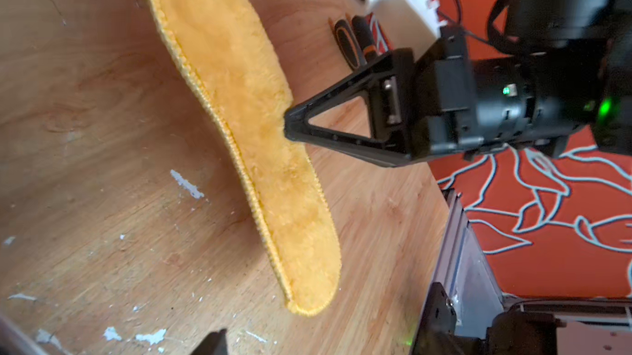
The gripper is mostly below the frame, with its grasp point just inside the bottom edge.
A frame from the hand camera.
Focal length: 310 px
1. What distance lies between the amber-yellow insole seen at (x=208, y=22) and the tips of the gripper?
roughly 0.159 meters
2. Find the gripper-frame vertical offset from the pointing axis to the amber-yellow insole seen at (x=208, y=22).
up 0.080 meters
